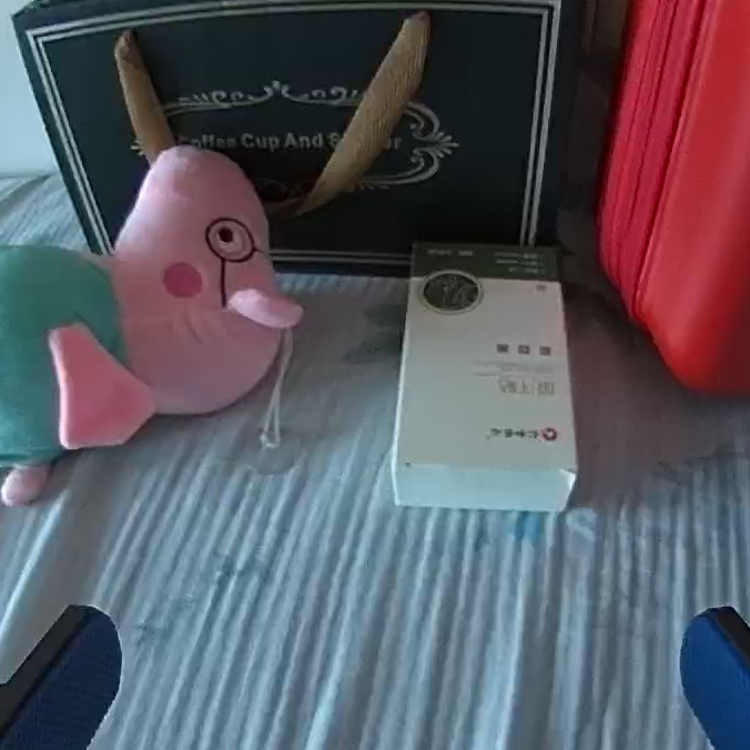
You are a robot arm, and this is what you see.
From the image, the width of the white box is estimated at 74 mm.
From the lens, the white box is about 286 mm away.
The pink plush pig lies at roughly 266 mm from the camera.
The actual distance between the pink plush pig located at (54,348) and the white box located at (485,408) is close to 186 mm.
